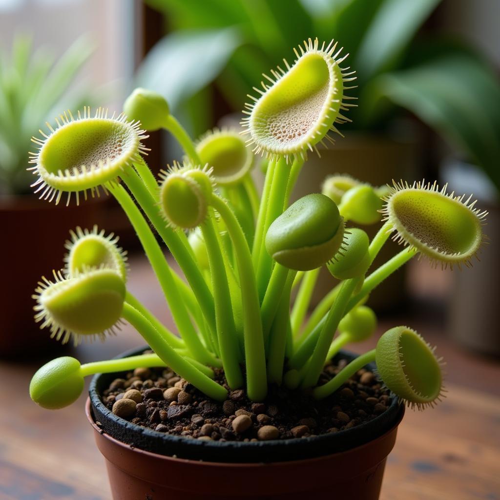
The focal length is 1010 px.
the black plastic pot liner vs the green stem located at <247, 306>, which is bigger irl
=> the black plastic pot liner
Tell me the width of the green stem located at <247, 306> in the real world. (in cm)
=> about 0.5 cm
